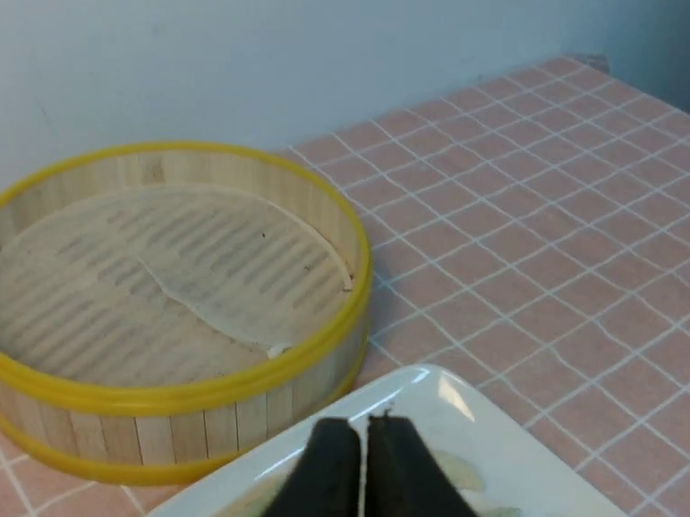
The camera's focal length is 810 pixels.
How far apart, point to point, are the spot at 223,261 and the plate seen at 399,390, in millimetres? 159 mm
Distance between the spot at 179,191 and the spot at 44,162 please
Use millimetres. 102 mm
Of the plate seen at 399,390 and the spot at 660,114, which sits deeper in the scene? the spot at 660,114
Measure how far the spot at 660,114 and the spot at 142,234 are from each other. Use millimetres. 624 mm
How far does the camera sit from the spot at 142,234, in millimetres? 587 mm
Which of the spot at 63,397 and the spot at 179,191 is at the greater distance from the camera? the spot at 179,191
